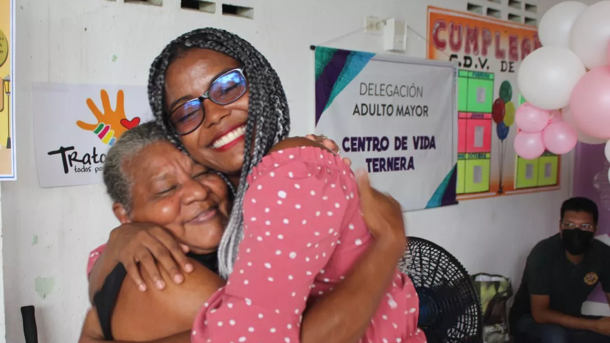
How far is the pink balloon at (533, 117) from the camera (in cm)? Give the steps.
Endpoints: (515, 111), (547, 124)
Actual span ≈ 18.2 cm
Span in pixels = √((547 − 515)² + (124 − 111)²) = 35 px
Focal length ≈ 640 px
Depth = focal length × actual span / span in pixels = 640 × 18.2 / 35 = 332.8 cm
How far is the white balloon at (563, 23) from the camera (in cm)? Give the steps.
Endpoints: (569, 1), (548, 45)
Actual span ≈ 23.9 cm
Span in pixels = √((569 − 548)² + (45 − 1)²) = 49 px
Depth = focal length × actual span / span in pixels = 640 × 23.9 / 49 = 312.2 cm
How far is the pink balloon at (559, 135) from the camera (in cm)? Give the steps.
Endpoints: (542, 137), (577, 137)
Actual span ≈ 18.1 cm
Span in pixels = 577 − 542 = 35 px
Depth = focal length × actual span / span in pixels = 640 × 18.1 / 35 = 331.0 cm
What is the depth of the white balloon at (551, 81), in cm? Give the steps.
Endpoints: (518, 72), (585, 72)
Actual span ≈ 31.6 cm
Span in pixels = 585 − 518 = 67 px
Depth = focal length × actual span / span in pixels = 640 × 31.6 / 67 = 301.9 cm
